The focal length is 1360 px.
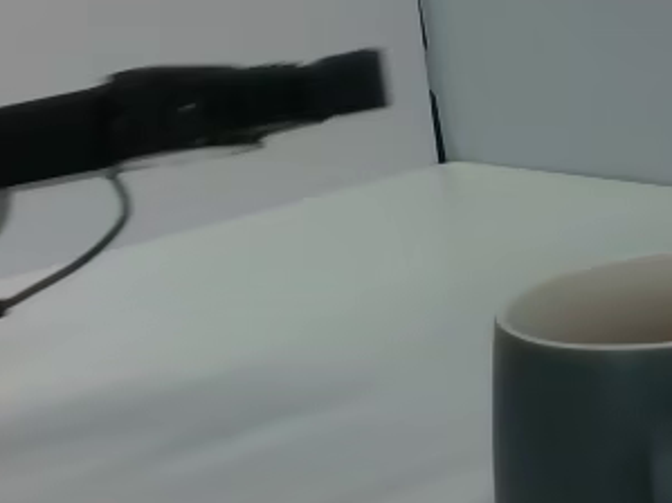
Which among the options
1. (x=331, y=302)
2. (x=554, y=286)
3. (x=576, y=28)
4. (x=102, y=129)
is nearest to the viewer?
(x=554, y=286)

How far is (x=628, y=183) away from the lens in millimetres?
870

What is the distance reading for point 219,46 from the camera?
3.065 ft

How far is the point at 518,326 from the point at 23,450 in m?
0.29

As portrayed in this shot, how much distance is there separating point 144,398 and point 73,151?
193mm

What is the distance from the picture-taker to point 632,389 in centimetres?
29.4

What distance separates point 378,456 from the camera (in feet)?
1.61

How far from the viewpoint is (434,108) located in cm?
103.1

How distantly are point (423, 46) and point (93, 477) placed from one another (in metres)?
0.57

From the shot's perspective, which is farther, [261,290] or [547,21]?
[547,21]

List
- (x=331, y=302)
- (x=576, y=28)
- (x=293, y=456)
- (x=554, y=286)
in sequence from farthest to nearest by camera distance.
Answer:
1. (x=576, y=28)
2. (x=331, y=302)
3. (x=293, y=456)
4. (x=554, y=286)

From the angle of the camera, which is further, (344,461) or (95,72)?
(95,72)

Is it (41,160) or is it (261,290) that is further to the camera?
(261,290)

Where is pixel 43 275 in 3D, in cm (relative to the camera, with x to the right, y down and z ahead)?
(-18.7, 1.5, 88.4)

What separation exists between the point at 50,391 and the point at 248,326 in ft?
0.35

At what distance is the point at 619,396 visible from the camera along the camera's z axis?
0.969 feet

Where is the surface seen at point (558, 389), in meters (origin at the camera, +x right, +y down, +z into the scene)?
(0.050, 0.031, 0.306)

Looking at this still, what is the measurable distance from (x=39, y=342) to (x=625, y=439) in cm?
48.0

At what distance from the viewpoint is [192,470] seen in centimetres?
50.8

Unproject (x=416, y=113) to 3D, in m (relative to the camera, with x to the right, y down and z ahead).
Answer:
(0.061, -0.105, 1.025)

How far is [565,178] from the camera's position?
91.8 cm

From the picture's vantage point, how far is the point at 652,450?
291 mm

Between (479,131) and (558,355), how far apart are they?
0.70 metres
